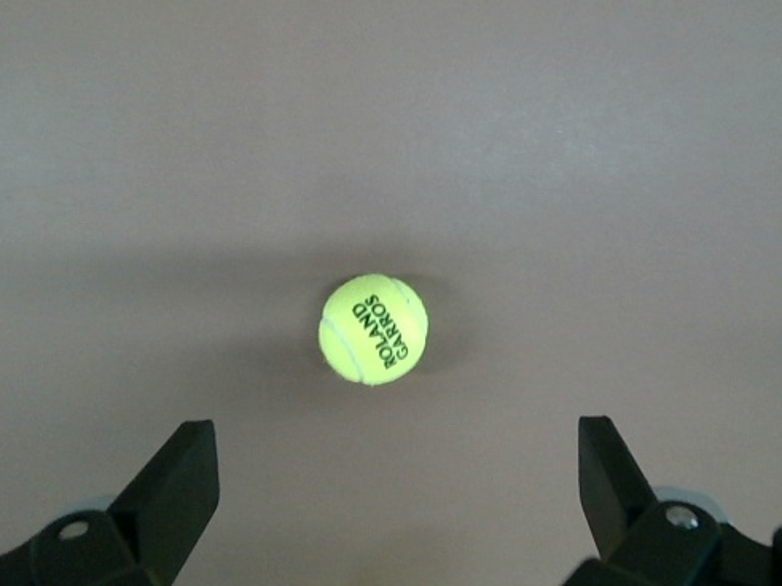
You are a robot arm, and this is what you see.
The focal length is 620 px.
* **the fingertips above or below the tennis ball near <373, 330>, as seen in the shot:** below
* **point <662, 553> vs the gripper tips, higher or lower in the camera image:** lower
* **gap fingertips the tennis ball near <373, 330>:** 8 in
